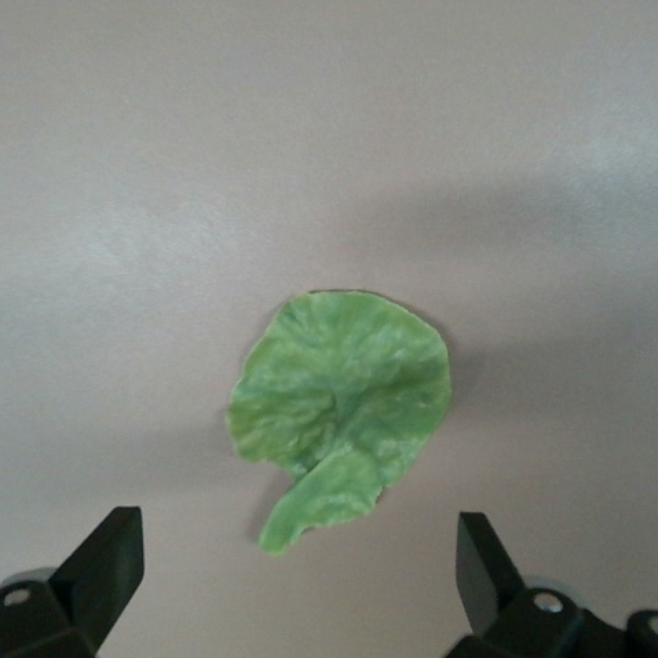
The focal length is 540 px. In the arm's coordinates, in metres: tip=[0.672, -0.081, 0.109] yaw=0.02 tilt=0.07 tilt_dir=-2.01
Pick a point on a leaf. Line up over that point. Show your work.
Leaf: at (340, 393)
Where the gripper would land: (320, 426)
Error right in the picture ≈ 0.010 m
Error up in the picture ≈ 0.018 m
Picture right, in the arm's axes = (cos(yaw), sin(yaw)) = (cos(0.02), sin(0.02)) = (1.000, 0.020)
Picture up, in the arm's axes = (-sin(yaw), cos(yaw)) = (-0.020, 1.000)
Move = error right × picture right + error up × picture up = 0.010 × (1.000, 0.020) + 0.018 × (-0.020, 1.000) = (0.010, 0.018) m
New position = tip + move = (0.672, -0.081) + (0.010, 0.018) = (0.682, -0.063) m
Distance to move = √(0.010² + 0.018²) = 0.021 m
Lined up already (within 0.02 m)? 0.021 ≥ 0.02, so no
